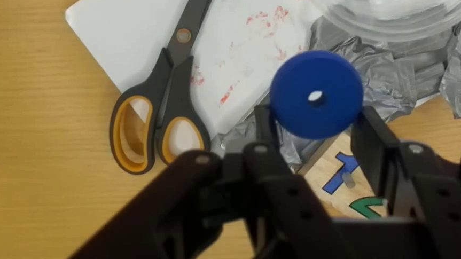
Reading the picture downward from its upper edge, which comes last, the scissors at [137, 130] or the blue token at [317, 87]?
[a] the blue token
[b] the scissors
Answer: b
Would it be a mistake to say the scissors at [137, 130] is farther from the camera than the blue token at [317, 87]?
[a] no
[b] yes
Answer: a
If a cord tied at the lens exactly reached the scissors at [137, 130], would it be too short for the blue token at [317, 87]?
[a] yes
[b] no
Answer: b
Suppose a light puff of air blows the blue token at [317, 87] slightly toward the camera's left. Do the blue token at [317, 87] and the scissors at [137, 130] end up closer together or further apart?
[a] further apart
[b] closer together
Answer: b
If a robot asked for the rightmost of the blue token at [317, 87] and the scissors at [137, 130] picked the blue token at [317, 87], did it make a mistake?
[a] no
[b] yes
Answer: a
If you rotated this photo by 180 degrees, would the blue token at [317, 87] be the higher of the two, compared with the scissors at [137, 130]?
[a] yes
[b] no
Answer: b
